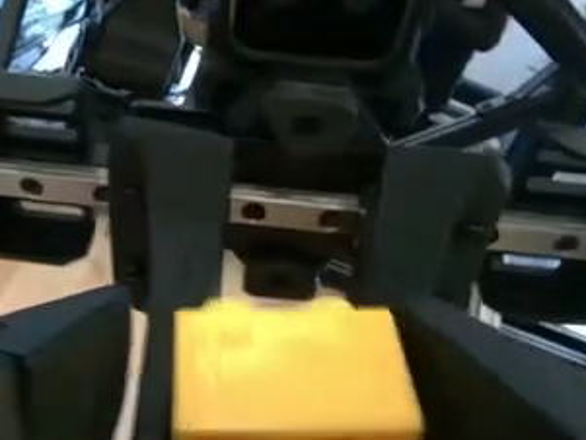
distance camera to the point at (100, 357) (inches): 3.2
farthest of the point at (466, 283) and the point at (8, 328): point at (466, 283)
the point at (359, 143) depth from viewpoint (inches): 6.4
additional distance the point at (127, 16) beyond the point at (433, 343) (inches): 15.7
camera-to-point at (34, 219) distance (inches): 6.9
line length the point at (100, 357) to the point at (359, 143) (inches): 3.9
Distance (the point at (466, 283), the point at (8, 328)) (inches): 4.2
